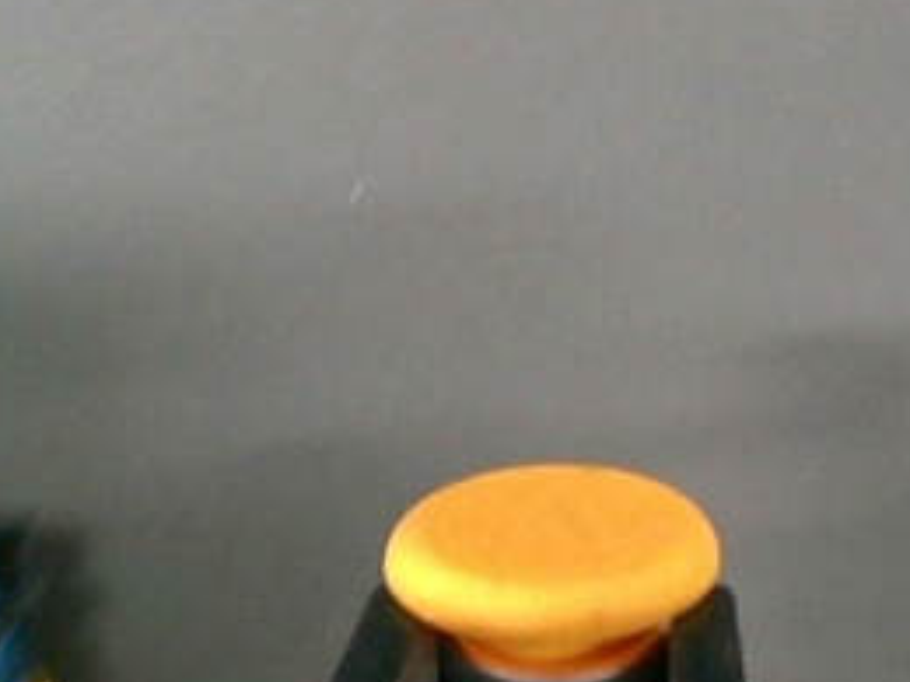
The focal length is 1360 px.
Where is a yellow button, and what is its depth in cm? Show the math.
Location: (551, 568)
Edges: (386, 570), (719, 570)
Span in pixels = 719 − 386 = 333 px
Physical span ≈ 3.8 cm
Distance from the camera = focal length × physical span ÷ span in pixels = 1360 × 3.8 ÷ 333 = 15.5 cm
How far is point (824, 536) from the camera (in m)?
0.267
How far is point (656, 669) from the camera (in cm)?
15.0
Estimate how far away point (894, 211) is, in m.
0.250
